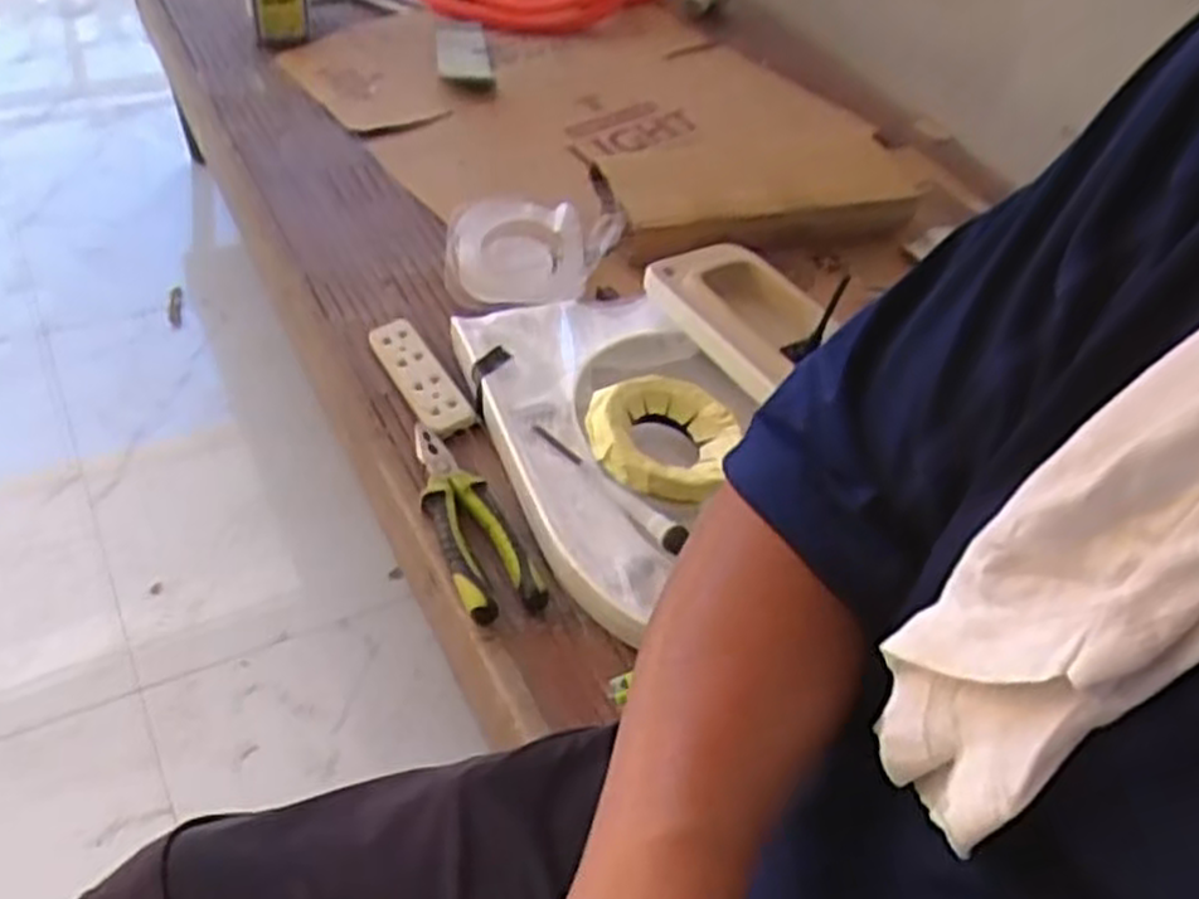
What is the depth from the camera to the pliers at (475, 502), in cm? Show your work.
Edges: (414, 432), (497, 615)
Real span across the line of sight: about 15.7 cm
Apparent span = sqrt((497 - 414)^2 + (615 - 432)^2) = 201 px
Focal length: about 950 px
Depth = focal length * real span / apparent span = 950 * 15.7 / 201 = 74.2 cm
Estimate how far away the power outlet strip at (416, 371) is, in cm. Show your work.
Edges: (385, 323), (457, 431)
Real span across the line of sight: about 11.8 cm
Apparent span = sqrt((457 - 385)^2 + (431 - 323)^2) = 130 px
Depth = focal length * real span / apparent span = 950 * 11.8 / 130 = 86.2 cm
